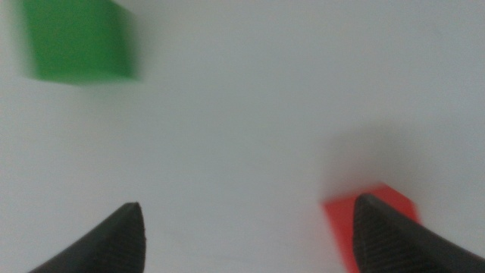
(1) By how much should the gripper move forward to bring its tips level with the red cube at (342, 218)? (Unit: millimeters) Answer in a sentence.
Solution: In the gripper's forward direction, the gap from the tips to the red cube at (342, 218) measures 98 mm.
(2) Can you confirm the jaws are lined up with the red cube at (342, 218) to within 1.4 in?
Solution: no
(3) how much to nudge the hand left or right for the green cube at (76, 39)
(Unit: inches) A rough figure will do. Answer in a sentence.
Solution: Lining my fingers up with the green cube at (76, 39) takes a sideways move of 4 in to the left.
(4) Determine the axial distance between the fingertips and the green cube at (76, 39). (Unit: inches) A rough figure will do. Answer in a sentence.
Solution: Along the tool axis, the green cube at (76, 39) sits beyond the tool tip by 4 in.
